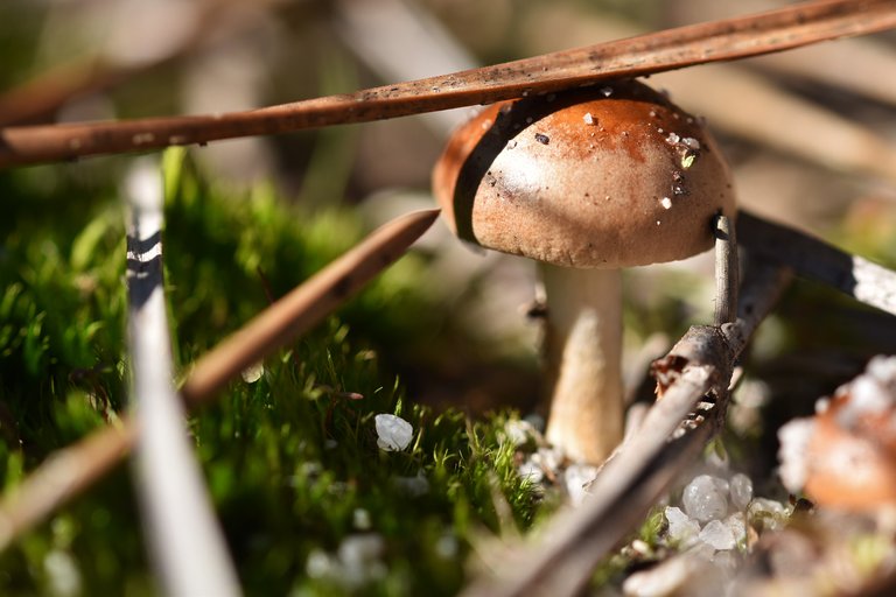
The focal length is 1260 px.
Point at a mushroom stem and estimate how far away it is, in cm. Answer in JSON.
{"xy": [583, 359], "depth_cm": 7.3}
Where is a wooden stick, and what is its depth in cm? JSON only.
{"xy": [726, 272], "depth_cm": 6.3}
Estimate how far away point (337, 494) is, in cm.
5.7
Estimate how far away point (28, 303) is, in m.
0.068
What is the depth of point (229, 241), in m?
0.080
